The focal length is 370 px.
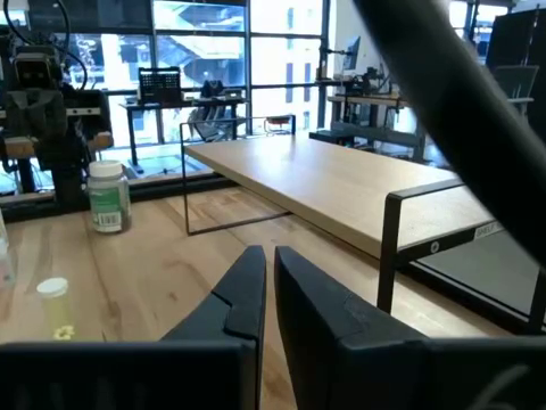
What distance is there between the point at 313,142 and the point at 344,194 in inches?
9.51

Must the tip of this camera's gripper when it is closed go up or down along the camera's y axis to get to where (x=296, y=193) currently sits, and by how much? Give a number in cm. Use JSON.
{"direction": "up", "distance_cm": 2.8}

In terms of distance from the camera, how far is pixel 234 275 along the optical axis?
8.5 cm

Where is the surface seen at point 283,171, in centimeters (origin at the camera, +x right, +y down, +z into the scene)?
(1.1, -3.7, 40.2)

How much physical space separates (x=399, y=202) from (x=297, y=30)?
4812mm

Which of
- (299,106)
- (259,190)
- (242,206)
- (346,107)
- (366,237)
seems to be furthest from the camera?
(299,106)

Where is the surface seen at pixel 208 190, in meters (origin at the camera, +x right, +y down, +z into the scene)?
(-0.146, -0.032, 0.823)

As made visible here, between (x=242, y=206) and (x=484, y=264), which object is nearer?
(x=484, y=264)

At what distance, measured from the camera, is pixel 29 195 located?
0.684m

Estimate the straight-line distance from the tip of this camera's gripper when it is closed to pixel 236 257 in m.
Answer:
0.414

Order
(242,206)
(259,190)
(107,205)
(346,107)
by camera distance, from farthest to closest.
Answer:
1. (346,107)
2. (242,206)
3. (107,205)
4. (259,190)

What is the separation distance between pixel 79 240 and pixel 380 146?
3.532 metres

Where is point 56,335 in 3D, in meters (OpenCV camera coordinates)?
(-0.212, 0.128, 0.342)

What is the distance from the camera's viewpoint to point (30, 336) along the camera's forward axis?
340mm

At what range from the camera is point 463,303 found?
0.424 meters

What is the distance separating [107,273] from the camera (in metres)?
0.457

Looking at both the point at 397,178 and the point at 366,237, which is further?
the point at 397,178

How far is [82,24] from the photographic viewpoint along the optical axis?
352.6cm

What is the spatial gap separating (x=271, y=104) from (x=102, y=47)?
2.056m

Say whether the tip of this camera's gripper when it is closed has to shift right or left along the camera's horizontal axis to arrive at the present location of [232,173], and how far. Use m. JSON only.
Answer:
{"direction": "left", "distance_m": 0.046}

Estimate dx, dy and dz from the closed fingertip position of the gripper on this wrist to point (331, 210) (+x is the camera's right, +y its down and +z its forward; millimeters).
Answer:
(43, -13, 178)

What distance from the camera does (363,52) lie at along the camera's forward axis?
13.063 ft

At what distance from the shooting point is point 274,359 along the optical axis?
1.100 feet

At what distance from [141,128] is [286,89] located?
1875 mm

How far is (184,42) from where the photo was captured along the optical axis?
4073 millimetres

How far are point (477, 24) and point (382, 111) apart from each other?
132.4 cm

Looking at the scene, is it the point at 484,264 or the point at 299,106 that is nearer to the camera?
the point at 484,264
